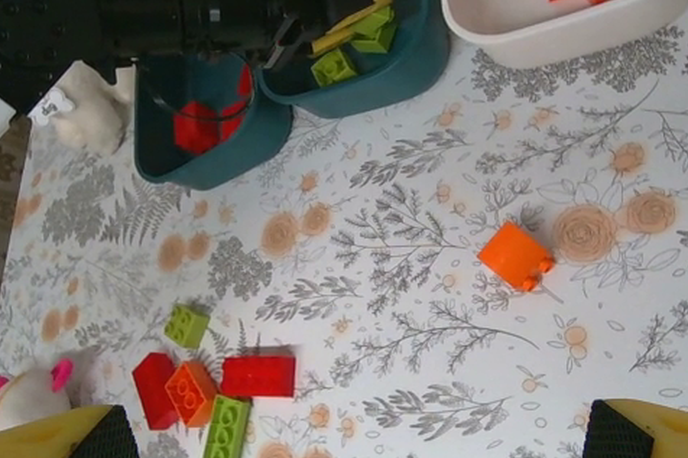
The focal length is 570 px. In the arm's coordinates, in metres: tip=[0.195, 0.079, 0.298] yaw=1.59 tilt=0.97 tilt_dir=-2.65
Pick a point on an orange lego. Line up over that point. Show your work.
Orange lego: at (512, 253)
Where the gripper would land: (642, 431)
Gap right in the image ≈ -0.051 m
Gap up in the image ≈ 0.108 m
Image right, in the arm's axes = (cos(yaw), sin(yaw)) = (cos(1.59), sin(1.59)) = (-0.019, 1.000)
Image up, in the arm's axes = (-sin(yaw), cos(yaw)) = (-1.000, -0.019)
Move = gap right · image right + gap up · image up = -0.051 · (-0.019, 1.000) + 0.108 · (-1.000, -0.019) = (-0.107, -0.053) m
Target = tip + move = (0.195, 0.079) + (-0.107, -0.053) = (0.088, 0.026) m
Length of the move = √((-0.107)² + (-0.053)²) = 0.119 m
Already lined up (within 0.02 m)? 0.119 ≥ 0.02, so no
